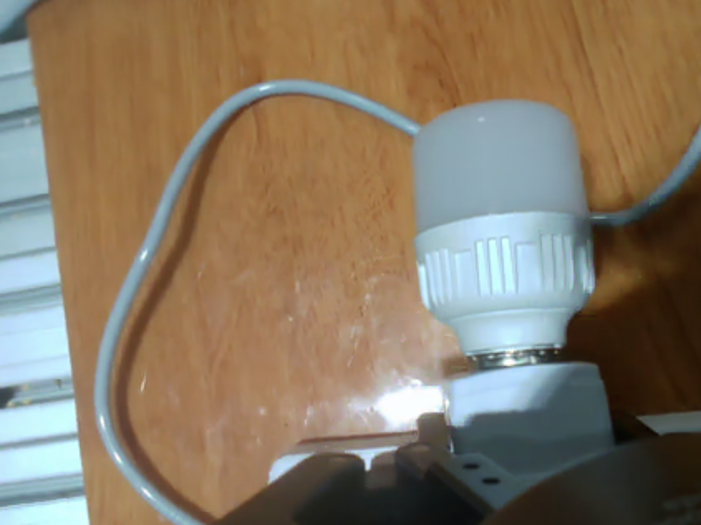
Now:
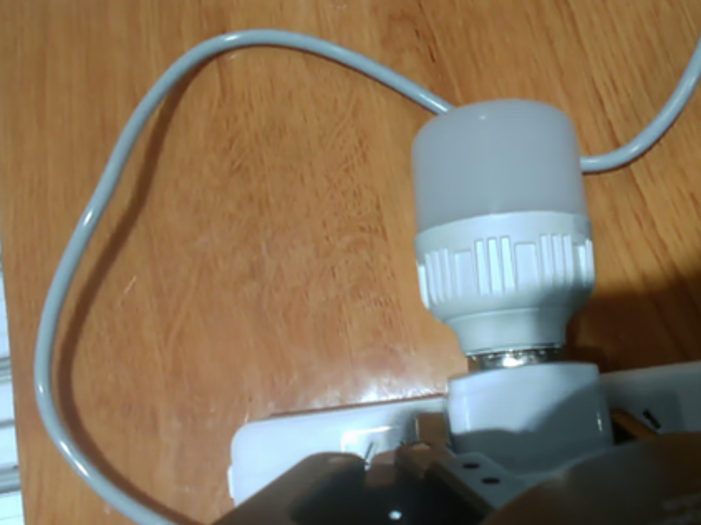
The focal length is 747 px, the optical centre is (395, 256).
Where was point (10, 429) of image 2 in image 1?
[75, 442]
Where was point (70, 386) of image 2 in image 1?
[126, 407]
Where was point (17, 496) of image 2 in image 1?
[82, 499]
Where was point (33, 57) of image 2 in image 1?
[84, 98]
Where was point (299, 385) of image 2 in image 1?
[329, 413]
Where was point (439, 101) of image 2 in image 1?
hidden
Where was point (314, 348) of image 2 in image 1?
[342, 381]
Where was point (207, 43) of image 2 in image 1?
[244, 92]
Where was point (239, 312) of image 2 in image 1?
[275, 345]
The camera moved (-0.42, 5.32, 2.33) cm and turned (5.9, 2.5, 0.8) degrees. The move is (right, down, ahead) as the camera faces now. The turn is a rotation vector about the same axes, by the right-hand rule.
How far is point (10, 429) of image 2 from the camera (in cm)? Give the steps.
Match in image 1: (75, 442)
Lens distortion: small
Without the rotation = (75, 442) rotated by (-5.9, -2.5, -0.8) degrees = (28, 536)
Parallax in y = 536 − 429 = 107 px
Pixels from centre = 536 − 256 = 280 px
Depth = (focal length × move down − pixels from centre × move ahead) ÷ parallax = (747 × 5.32 − 280 × 2.33) ÷ 107 = (3974.04 − 652.4) ÷ 107 = 3321.64 ÷ 107 = 31.0 cm
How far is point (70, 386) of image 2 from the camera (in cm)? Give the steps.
Match in image 1: (126, 407)
Lens distortion: small
Without the rotation = (126, 407) rotated by (-5.9, -2.5, -0.8) degrees = (83, 497)
Parallax in y = 497 − 386 = 111 px
Pixels from centre = 497 − 256 = 241 px
Depth = (focal length × move down − pixels from centre × move ahead) ÷ parallax = (747 × 5.32 − 241 × 2.33) ÷ 111 = (3974.04 − 561.53) ÷ 111 = 3412.51 ÷ 111 = 30.7 cm
